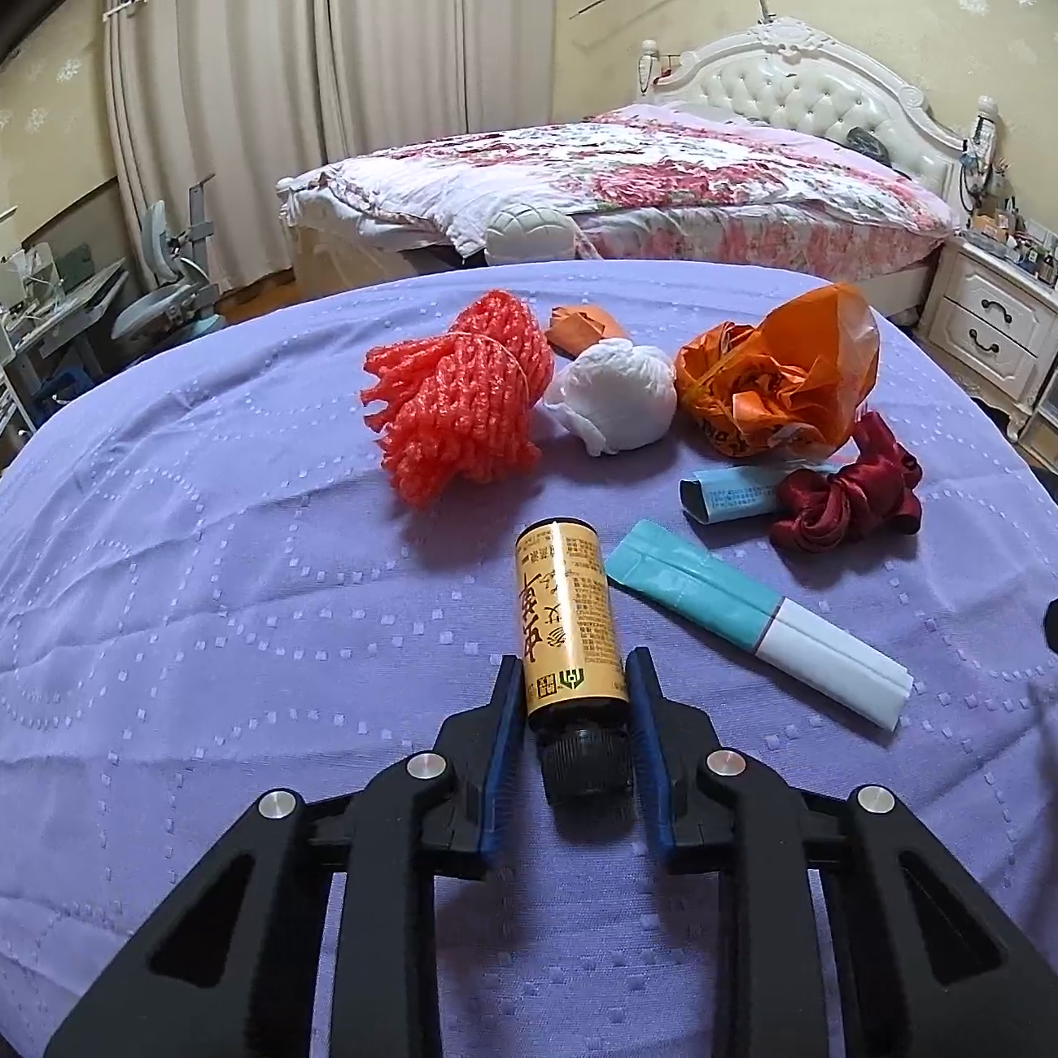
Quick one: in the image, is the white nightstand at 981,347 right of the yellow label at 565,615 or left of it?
Right
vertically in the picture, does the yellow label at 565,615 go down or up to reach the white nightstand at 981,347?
Up
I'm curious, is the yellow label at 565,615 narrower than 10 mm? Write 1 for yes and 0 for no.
0
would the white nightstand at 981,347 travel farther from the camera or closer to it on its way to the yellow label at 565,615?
Closer
